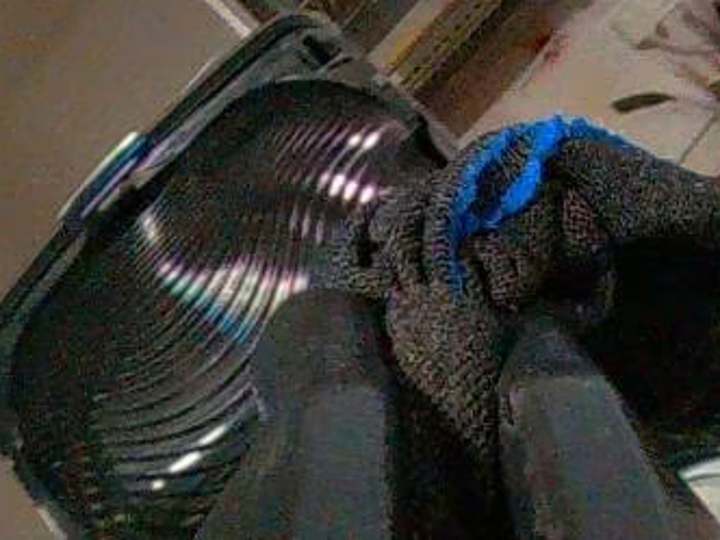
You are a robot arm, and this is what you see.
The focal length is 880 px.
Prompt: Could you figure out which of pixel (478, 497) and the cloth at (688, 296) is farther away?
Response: The cloth at (688, 296).

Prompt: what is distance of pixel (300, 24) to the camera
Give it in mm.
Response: 790 mm.

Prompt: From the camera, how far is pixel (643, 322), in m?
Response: 0.106 m.

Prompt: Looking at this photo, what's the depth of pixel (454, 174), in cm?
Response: 9.8 cm.

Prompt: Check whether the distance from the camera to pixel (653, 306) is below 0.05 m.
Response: No.

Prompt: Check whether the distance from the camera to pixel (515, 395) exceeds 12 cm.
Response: No.

